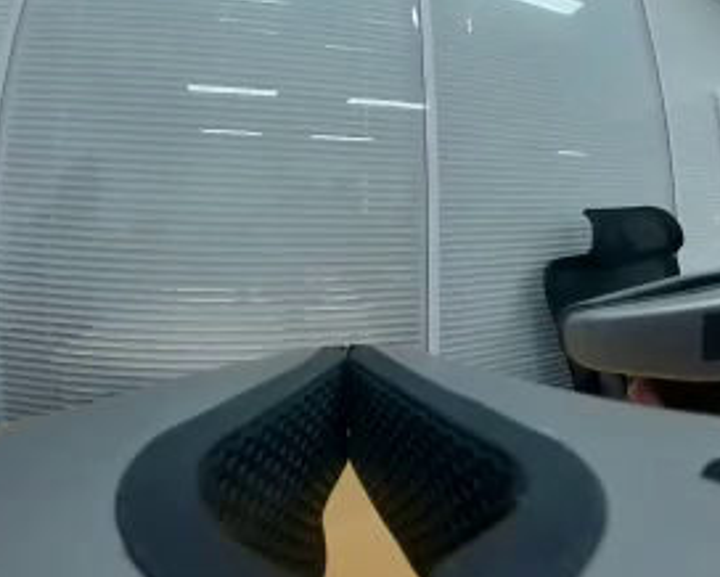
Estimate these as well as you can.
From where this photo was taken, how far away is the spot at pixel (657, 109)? Depth: 124.5 cm.
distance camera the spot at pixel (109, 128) Estimated at 76.6 cm.
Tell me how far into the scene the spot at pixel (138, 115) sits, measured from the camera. The depth is 77.9 cm.
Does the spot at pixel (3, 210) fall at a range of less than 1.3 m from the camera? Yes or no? Yes.
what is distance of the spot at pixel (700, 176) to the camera 136.6 cm, roughly.
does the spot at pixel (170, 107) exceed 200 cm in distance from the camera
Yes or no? No.
